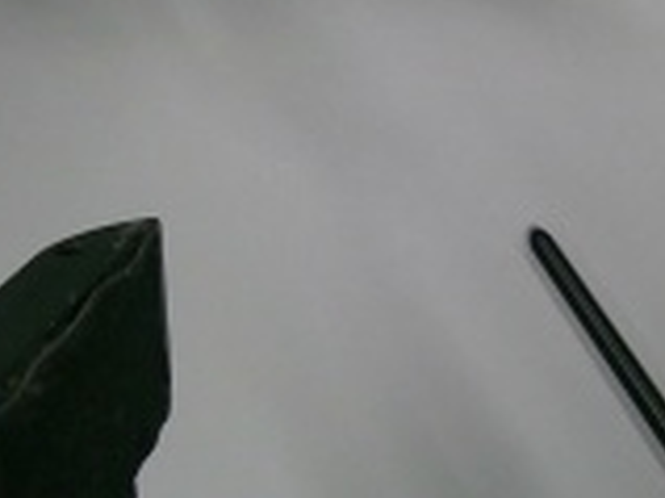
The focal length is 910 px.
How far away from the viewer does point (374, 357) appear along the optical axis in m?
0.21

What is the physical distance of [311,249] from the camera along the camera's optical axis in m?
0.23

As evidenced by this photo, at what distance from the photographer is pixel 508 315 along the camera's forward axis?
0.21 m

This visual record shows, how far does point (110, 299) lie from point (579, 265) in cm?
15.0

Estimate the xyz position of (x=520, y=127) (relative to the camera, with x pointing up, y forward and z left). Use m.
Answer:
(0.033, 0.241, -0.051)

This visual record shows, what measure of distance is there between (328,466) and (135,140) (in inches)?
4.65

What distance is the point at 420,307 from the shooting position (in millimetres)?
216

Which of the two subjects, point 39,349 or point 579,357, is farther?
point 579,357

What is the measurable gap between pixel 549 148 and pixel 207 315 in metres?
0.10

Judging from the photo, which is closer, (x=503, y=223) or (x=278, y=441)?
(x=278, y=441)

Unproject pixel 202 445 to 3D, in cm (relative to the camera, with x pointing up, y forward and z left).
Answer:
(-4.3, 20.7, 2.8)

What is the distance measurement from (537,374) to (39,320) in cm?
14.1

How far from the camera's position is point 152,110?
27.4cm

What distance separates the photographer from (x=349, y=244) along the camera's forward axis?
0.23 metres

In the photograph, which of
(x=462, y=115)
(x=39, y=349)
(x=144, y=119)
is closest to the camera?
(x=39, y=349)

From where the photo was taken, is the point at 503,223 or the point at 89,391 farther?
the point at 503,223

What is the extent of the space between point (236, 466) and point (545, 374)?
0.231 ft

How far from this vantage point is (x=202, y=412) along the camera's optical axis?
0.696 feet

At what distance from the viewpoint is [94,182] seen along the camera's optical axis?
0.857 feet

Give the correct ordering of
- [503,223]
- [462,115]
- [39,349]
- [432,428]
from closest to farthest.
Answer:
[39,349] → [432,428] → [503,223] → [462,115]

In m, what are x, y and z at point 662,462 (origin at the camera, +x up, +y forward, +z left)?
(-0.044, 0.182, -0.068)

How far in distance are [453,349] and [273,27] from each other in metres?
0.13

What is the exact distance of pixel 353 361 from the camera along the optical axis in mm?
211
